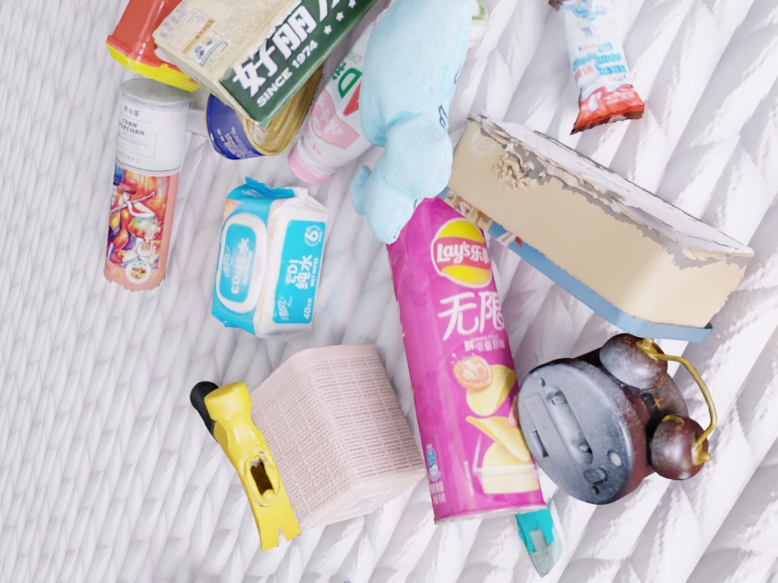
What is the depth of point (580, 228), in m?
0.45
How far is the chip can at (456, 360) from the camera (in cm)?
55.0
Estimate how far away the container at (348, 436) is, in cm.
64.0
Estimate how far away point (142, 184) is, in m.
0.84
